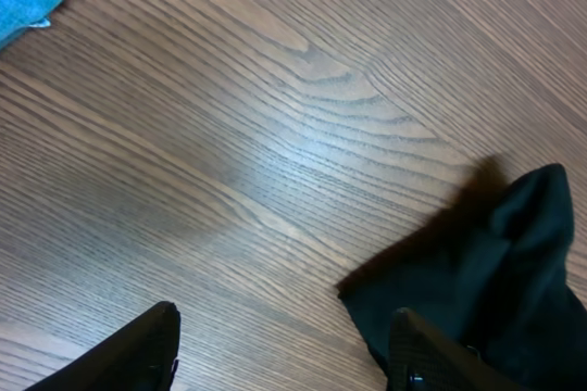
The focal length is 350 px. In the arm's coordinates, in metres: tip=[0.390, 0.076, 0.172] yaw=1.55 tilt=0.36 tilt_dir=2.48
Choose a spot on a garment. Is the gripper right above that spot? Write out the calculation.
Garment: pixel (526, 270)
Going straight down, the gripper lands at: (234, 200)
Gap right in the picture: about 0.214 m
Gap up in the picture: about -0.050 m
Picture right, in the arm's axes = (cos(yaw), sin(yaw)) = (cos(1.55), sin(1.55)) = (0.021, 1.000)
Picture up, in the arm's axes = (-sin(yaw), cos(yaw)) = (-1.000, 0.021)
Move = gap right * picture right + gap up * picture up = 0.214 * (0.021, 1.000) + (-0.050) * (-1.000, 0.021) = (0.054, 0.213) m
Goal = tip + move = (0.390, 0.076) + (0.054, 0.213) = (0.444, 0.289) m
Distance to move = sqrt(0.054^2 + 0.213^2) = 0.220 m
Lined up (within 0.02 m)? 0.220 >= 0.02, so no
